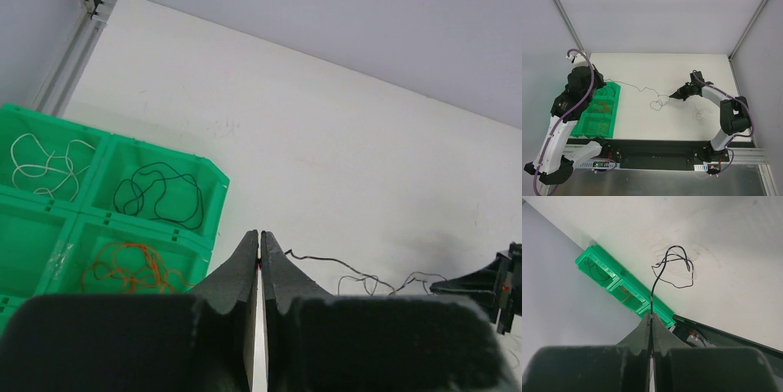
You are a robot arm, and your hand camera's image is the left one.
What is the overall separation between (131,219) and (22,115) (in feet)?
0.681

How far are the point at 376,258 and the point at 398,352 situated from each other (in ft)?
1.909

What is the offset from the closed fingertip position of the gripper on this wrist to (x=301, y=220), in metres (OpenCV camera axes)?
(0.068, 0.016, 0.411)

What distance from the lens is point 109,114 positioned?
0.537m

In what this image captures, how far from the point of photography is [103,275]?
45.3 cm

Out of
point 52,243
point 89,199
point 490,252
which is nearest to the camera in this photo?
point 89,199

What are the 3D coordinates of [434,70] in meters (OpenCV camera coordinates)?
(0.367, -0.279, 0.679)

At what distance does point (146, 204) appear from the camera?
0.499 meters

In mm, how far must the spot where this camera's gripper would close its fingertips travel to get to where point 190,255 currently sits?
338

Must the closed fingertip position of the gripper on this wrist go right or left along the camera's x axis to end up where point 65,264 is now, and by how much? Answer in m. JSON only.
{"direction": "left", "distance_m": 0.234}

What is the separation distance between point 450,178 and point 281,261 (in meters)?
0.700

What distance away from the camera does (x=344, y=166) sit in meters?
0.619

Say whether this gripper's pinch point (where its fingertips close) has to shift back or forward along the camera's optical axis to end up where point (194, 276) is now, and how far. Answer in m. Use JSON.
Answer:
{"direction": "forward", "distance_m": 0.295}

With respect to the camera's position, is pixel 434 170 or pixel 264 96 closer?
pixel 264 96

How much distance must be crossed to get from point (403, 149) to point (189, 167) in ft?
1.483

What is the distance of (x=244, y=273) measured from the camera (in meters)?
0.093

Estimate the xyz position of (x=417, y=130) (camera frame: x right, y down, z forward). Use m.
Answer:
(0.338, -0.154, 0.699)

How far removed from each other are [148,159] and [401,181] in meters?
0.478

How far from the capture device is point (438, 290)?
0.470 meters

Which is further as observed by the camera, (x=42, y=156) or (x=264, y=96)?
(x=264, y=96)

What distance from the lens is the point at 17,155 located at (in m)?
0.472

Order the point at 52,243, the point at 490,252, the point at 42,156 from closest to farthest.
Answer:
the point at 52,243
the point at 42,156
the point at 490,252

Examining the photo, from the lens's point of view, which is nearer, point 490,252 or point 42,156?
point 42,156

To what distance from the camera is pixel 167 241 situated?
1.368 feet

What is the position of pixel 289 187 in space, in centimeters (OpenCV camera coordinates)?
(4.8, -2.5, 57.5)

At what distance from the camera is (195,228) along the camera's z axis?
1.638ft

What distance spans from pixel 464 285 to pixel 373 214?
0.191 meters
